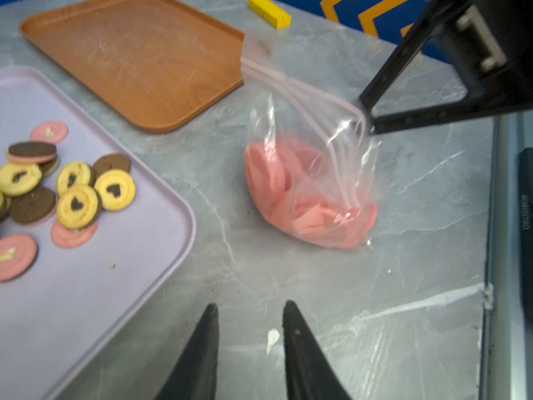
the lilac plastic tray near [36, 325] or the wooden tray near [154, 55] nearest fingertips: The lilac plastic tray.
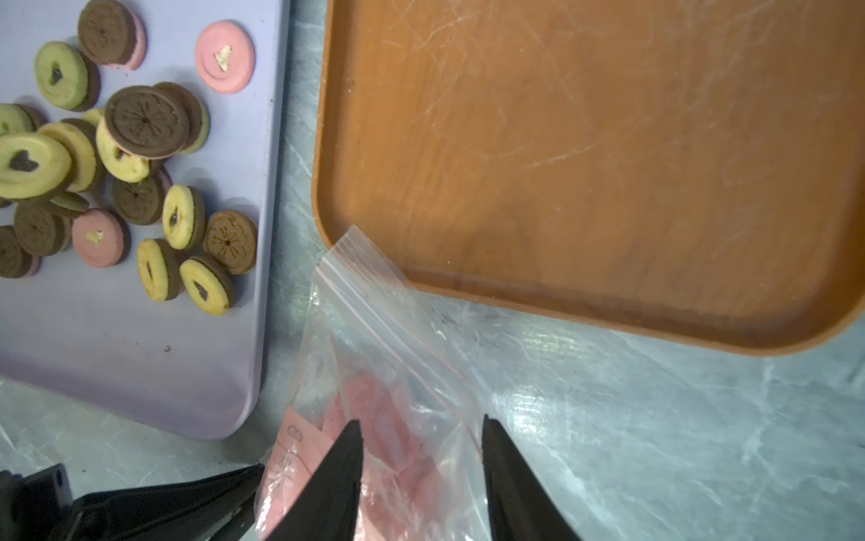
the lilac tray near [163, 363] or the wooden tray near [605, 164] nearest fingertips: The wooden tray.
